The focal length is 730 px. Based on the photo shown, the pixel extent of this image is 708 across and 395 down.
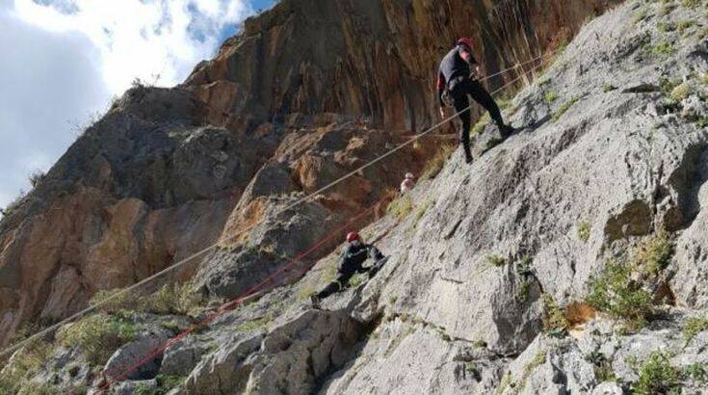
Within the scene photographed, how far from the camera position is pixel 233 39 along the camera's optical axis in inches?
1195

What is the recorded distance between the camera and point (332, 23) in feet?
92.9

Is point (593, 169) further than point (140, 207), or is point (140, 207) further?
point (140, 207)

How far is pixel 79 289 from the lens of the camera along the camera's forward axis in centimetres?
2120

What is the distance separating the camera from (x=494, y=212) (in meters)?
9.22

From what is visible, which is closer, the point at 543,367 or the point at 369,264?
the point at 543,367

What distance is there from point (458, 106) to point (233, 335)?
5.35 m

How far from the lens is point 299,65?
2853 cm

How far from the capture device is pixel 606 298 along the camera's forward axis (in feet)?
22.1

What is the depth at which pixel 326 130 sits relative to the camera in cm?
2352

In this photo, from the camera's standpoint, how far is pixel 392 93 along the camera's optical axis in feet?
87.0

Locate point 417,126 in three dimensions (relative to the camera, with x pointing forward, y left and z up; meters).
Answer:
(25.39, -2.21, 2.46)

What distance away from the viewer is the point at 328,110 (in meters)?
27.4

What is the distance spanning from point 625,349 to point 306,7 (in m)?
24.8

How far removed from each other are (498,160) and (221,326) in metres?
6.94

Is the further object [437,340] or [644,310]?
[437,340]

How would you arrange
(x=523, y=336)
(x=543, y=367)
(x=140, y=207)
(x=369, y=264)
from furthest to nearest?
(x=140, y=207), (x=369, y=264), (x=523, y=336), (x=543, y=367)

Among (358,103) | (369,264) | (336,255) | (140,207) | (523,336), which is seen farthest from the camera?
(358,103)

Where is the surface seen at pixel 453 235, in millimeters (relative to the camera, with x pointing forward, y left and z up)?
(9711, -1317, -505)

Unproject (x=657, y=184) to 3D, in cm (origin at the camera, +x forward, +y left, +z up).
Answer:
(720, -298, 13)

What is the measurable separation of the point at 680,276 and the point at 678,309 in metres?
0.32

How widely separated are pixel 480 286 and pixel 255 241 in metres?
10.5

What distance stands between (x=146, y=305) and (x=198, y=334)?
2496 millimetres
